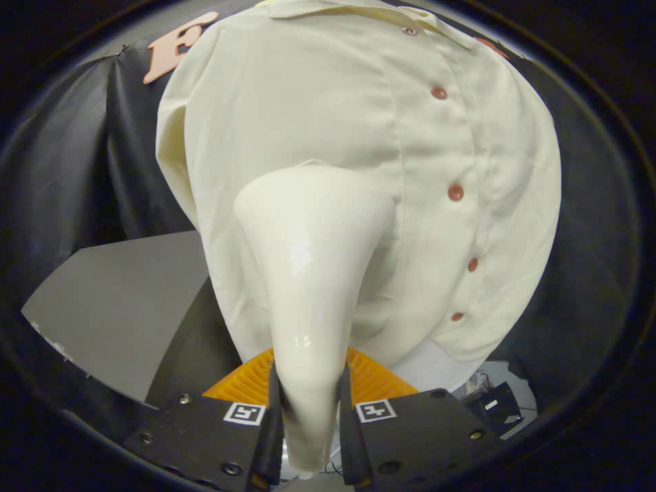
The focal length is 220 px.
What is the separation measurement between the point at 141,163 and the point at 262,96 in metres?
0.585

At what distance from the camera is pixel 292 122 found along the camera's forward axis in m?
0.140

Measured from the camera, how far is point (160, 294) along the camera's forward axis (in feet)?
0.655

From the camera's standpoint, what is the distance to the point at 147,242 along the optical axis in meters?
0.304

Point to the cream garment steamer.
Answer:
(311, 274)

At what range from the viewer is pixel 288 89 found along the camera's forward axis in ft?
0.431

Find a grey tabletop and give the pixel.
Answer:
(124, 308)

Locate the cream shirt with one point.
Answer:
(418, 171)

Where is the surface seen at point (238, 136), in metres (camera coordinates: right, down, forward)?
(-0.066, -0.096, 0.140)

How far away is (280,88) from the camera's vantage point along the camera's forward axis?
13.0 cm

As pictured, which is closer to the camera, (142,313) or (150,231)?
(142,313)

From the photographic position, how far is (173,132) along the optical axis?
13.6cm

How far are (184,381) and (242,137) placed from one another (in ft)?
0.812

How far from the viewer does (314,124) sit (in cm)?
14.2

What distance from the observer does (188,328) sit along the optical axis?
0.174 metres

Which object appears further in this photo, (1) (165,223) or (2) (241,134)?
(1) (165,223)

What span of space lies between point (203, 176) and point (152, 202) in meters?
0.578

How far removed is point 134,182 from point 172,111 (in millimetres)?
561

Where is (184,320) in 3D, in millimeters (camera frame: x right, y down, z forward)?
(-138, 82, 172)

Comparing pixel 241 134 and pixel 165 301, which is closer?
pixel 241 134
